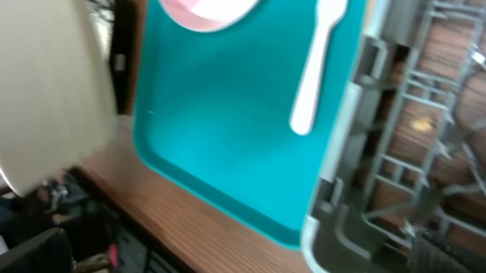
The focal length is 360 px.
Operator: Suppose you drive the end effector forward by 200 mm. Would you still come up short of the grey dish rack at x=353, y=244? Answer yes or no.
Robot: No
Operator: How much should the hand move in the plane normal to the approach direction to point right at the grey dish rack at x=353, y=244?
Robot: 84 mm to the right / 131 mm down
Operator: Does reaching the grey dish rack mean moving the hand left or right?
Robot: Right
